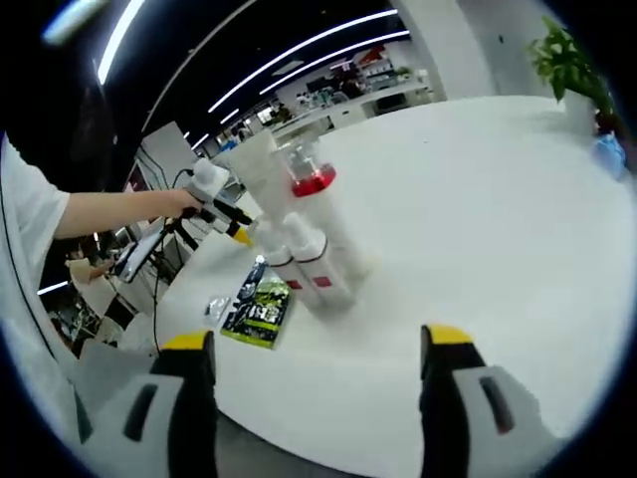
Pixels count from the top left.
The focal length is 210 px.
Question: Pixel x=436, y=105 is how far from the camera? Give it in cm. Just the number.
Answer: 69.6

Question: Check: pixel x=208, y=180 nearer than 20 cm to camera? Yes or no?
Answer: no

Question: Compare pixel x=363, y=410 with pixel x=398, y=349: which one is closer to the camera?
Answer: pixel x=363, y=410

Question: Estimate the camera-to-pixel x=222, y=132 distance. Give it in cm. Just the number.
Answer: 455.2

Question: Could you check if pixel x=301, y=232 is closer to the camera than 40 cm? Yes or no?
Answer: yes

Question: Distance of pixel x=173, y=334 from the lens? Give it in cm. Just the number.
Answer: 32.2

